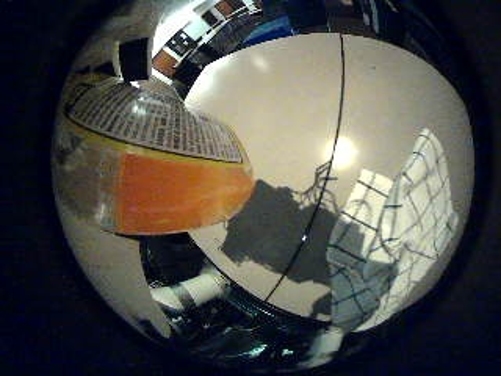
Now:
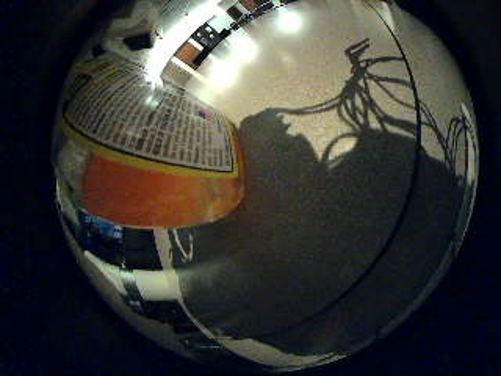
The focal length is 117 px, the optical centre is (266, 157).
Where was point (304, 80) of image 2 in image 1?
[295, 165]
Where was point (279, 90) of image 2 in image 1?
[286, 167]
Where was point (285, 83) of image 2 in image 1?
[288, 165]
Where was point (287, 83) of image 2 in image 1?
[289, 165]
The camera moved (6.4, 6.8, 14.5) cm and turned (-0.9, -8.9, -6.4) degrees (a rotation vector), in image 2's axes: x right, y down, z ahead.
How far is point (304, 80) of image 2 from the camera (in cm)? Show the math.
Same point in image 1: (295, 165)
Lens distortion: too large to triangulate
Depth ~ 6.3 cm
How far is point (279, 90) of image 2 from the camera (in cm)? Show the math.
Same point in image 1: (286, 167)
Lens distortion: too large to triangulate
Depth ~ 7.2 cm
